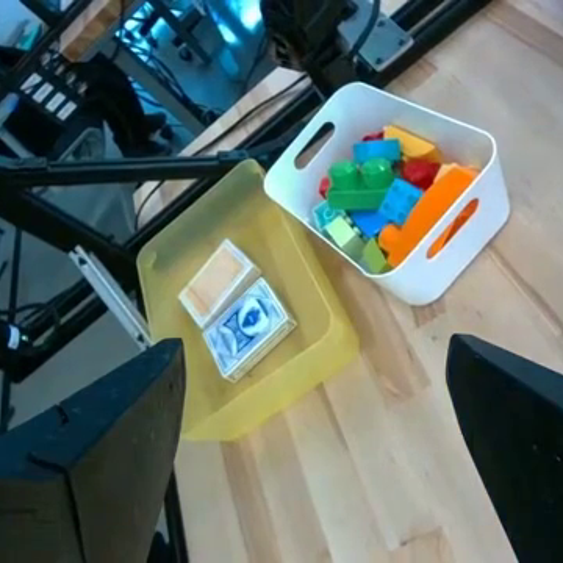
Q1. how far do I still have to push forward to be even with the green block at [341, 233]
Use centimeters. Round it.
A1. 36cm

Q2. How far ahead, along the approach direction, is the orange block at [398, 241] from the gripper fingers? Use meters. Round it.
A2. 0.31m

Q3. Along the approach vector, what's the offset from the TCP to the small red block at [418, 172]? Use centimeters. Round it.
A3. 36cm

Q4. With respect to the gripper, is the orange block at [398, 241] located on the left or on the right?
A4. right

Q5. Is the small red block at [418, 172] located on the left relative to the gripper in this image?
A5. no

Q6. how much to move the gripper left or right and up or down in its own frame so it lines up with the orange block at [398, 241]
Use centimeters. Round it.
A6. 9cm to the right, 6cm down

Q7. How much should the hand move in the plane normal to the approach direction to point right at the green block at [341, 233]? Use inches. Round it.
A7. 2in to the right, 3in down

